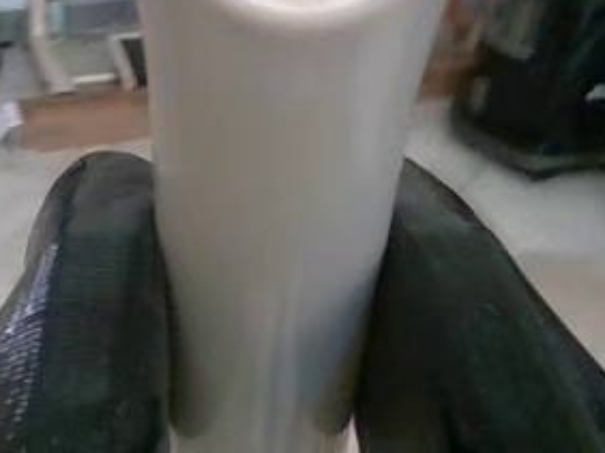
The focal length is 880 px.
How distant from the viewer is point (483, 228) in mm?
85

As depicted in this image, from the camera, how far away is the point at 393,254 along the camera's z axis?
81 mm

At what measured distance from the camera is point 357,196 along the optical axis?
69mm

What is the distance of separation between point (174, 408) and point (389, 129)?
3.9 cm

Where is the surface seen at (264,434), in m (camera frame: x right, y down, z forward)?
(-0.004, 0.020, 0.087)

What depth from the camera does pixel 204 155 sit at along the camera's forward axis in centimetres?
6.6

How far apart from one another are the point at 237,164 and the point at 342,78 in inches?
0.41

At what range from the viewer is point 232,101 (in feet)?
0.20

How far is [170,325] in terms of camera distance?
82mm

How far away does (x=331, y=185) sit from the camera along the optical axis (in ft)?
0.22

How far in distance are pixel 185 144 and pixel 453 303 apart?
0.03 metres

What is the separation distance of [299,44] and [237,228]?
17 millimetres

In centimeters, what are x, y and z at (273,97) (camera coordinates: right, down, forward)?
(-0.2, -0.9, 6.1)

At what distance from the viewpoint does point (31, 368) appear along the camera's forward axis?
6.0cm

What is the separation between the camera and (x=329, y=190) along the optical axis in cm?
6.7

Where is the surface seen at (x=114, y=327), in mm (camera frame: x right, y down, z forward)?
(-14, 7, 64)
